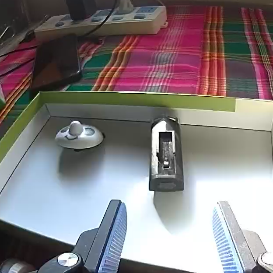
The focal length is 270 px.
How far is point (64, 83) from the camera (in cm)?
33.4
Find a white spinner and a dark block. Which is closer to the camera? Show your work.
White spinner: pixel (79, 135), depth ≈ 23.5 cm
Dark block: pixel (166, 155), depth ≈ 20.6 cm
Depths: 20.6 < 23.5
Answer: dark block
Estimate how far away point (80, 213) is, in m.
0.200
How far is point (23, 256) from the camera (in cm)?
17.7
